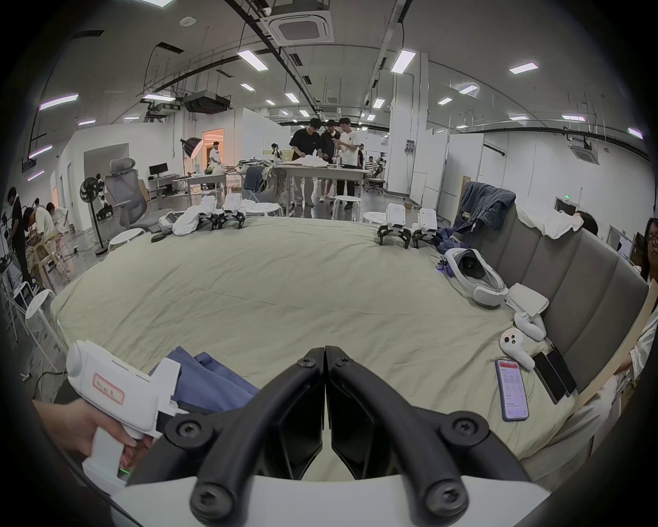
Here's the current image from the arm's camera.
**what is distance of the point at (x=490, y=173) to the camera**
224.0 cm.

**In this picture, how far from the camera is the point at (x=271, y=251)?**
73.0 cm.

**Say the depth of the point at (x=196, y=338).**
34.0 cm.

